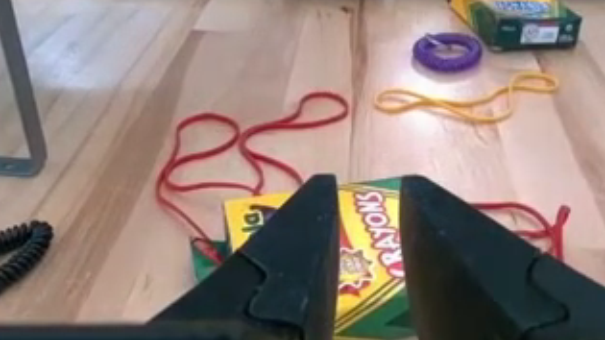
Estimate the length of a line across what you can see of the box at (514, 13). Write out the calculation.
Real size ≈ 9.6 cm
Edge pixels: (458, 13), (577, 13)
Apparent size = 577 - 458 = 119 px
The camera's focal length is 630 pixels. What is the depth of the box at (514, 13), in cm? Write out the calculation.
Depth = focal length · real size / apparent size = 630 · 9.6 / 119 = 50.8 cm
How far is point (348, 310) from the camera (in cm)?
23.8
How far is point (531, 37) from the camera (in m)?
0.485
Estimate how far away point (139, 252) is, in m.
0.298
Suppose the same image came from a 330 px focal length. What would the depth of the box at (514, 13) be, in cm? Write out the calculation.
Depth = focal length · real size / apparent size = 330 · 9.6 / 119 = 26.6 cm
